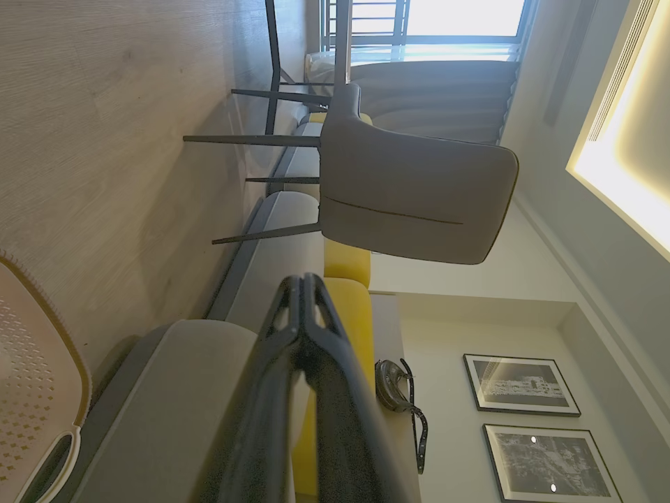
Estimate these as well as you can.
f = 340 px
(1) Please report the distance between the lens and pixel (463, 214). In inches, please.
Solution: 39.3 inches
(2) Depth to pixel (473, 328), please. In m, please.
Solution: 3.043 meters
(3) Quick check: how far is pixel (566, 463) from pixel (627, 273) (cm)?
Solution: 146.3 centimeters
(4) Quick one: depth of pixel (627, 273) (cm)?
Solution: 267.2 centimeters
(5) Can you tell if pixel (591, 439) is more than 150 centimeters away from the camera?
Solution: Yes
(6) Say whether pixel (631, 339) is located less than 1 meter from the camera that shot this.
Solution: No
